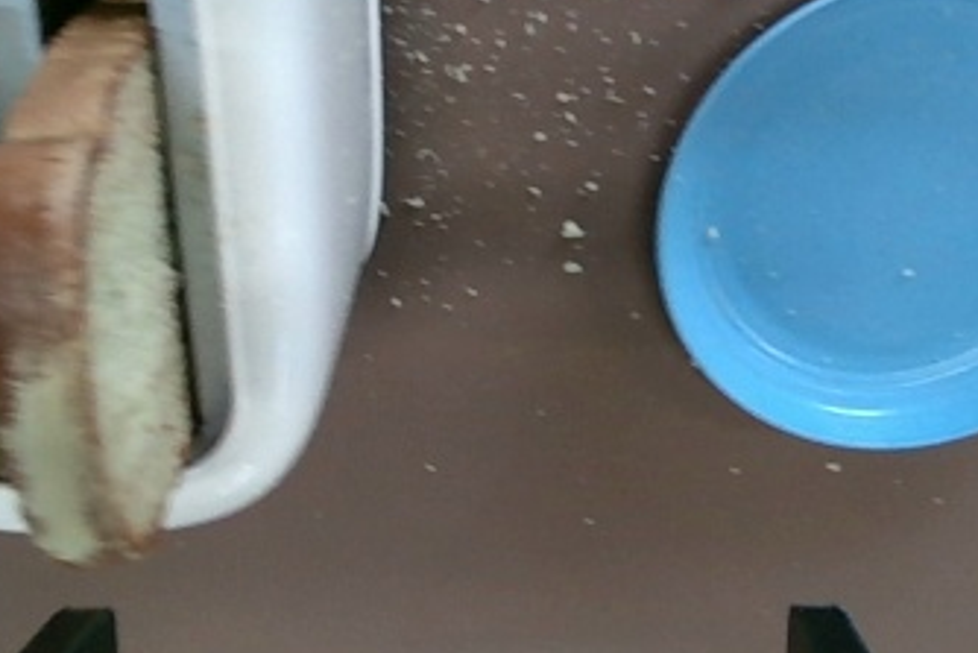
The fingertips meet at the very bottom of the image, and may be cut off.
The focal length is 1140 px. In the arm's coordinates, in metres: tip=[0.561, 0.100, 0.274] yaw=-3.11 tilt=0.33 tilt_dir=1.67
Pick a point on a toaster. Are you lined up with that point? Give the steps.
Toaster: pixel (273, 74)
Spot straight below the gripper: (481, 66)
Offset right in the image ≈ -0.044 m
Offset up in the image ≈ 0.047 m
Image right, in the arm's axes = (cos(yaw), sin(yaw)) = (cos(-3.11), sin(-3.11)) = (-1.000, -0.032)
Image up, in the arm's axes = (-sin(yaw), cos(yaw)) = (0.032, -1.000)
Move = offset right · image right + offset up · image up = -0.044 · (-1.000, -0.032) + 0.047 · (0.032, -1.000) = (0.046, -0.046) m
Goal = tip + move = (0.561, 0.100) + (0.046, -0.046) = (0.607, 0.054) m
Distance to move = √(0.046² + (-0.046)²) = 0.065 m
Lined up (within 0.02 m)? 0.065 ≥ 0.02, so no
